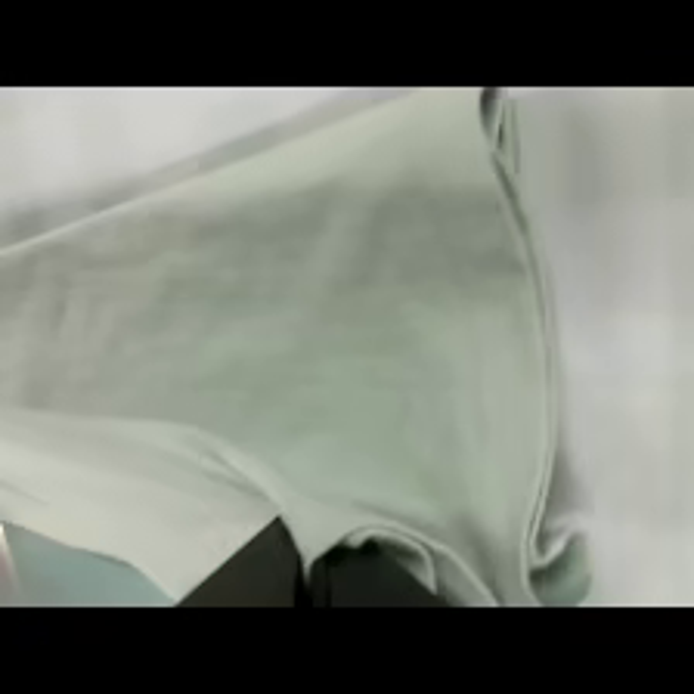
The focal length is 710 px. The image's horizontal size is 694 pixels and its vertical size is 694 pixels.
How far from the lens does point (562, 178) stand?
7.37 inches

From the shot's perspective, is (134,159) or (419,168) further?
(134,159)

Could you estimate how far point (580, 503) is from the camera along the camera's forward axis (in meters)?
0.211

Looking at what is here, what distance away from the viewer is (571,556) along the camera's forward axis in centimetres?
21.7

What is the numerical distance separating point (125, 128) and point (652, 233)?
8.22 inches

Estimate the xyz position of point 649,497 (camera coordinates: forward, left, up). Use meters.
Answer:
(0.197, -0.096, -0.031)

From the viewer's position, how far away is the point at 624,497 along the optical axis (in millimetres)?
202

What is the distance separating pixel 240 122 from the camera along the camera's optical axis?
0.252 m

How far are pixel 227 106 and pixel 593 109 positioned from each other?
12.9cm

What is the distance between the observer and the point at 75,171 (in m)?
0.324

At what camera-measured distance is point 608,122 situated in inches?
6.95

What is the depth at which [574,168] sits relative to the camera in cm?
18.5

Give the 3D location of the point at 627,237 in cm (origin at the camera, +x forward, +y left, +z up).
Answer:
(18.1, -8.3, 3.8)

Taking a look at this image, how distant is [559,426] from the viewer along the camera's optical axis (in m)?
0.208

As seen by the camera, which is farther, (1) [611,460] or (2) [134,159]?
(2) [134,159]

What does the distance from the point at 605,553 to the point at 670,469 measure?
34mm

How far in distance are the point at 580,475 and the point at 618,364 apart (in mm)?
36

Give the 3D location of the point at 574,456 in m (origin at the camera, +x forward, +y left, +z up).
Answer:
(0.208, -0.080, -0.021)

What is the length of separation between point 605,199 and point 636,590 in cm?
11.1

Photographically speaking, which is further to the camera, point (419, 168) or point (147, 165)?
point (147, 165)

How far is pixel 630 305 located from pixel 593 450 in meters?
0.044
